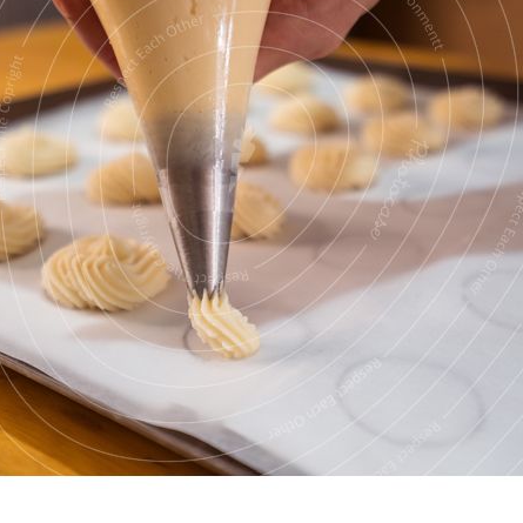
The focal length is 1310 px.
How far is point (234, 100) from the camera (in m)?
0.38
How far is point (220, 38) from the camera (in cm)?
37.0
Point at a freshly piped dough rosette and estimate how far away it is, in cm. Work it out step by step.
Pixel: (105, 274)
Opposite edges: (42, 276), (167, 272)
Apparent span = √((167 - 42)² + (276 - 272)²) = 125 px
Actual span ≈ 4.0 cm
Distance from the camera = focal length × actual span / apparent span = 1310 × 4.0 / 125 = 41.9 cm
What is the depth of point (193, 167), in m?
0.39
